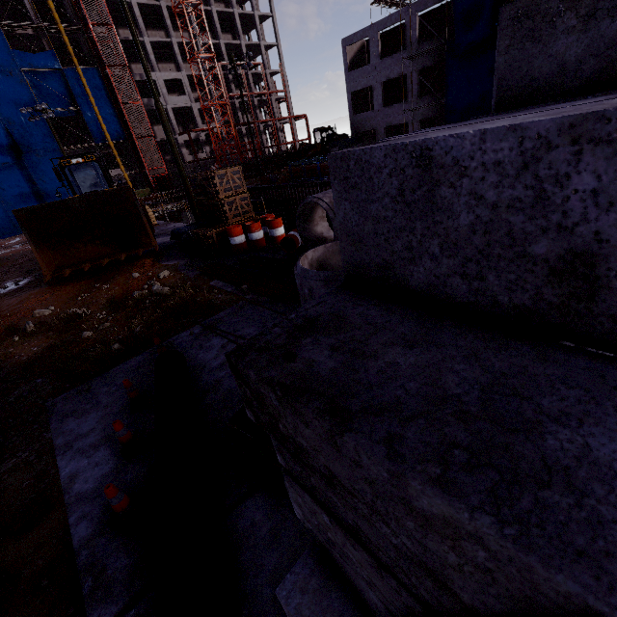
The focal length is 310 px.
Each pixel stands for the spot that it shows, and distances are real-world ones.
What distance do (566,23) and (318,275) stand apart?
11.1ft

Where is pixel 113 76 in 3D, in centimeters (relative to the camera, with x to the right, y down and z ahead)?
(-2616, -3107, 4134)

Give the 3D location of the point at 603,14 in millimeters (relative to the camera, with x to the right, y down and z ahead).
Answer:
(1439, -1434, 1507)

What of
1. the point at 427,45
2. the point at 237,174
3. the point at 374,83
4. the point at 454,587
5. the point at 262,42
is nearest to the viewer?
the point at 454,587

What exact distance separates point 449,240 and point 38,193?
51450 mm

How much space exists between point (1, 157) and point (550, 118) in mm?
51401

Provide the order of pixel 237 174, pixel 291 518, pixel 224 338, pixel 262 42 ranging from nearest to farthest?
1. pixel 291 518
2. pixel 224 338
3. pixel 237 174
4. pixel 262 42

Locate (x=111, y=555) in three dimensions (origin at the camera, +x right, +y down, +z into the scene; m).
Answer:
(-1.81, 2.27, 2.83)

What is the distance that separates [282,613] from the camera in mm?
2256

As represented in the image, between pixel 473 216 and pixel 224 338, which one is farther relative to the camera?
pixel 224 338

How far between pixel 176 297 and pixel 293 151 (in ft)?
108

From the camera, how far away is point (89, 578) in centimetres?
269

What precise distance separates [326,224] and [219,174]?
4.35 metres

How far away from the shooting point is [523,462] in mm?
540

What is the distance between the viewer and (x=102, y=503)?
3.31 metres

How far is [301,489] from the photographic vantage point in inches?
47.2

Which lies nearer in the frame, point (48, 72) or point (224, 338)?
point (224, 338)

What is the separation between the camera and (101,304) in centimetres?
899

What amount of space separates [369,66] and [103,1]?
33.3 m

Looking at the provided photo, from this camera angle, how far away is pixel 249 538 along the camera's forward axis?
9.00 feet

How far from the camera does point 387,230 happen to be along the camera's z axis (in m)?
1.05

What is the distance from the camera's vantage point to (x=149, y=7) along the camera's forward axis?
43094mm
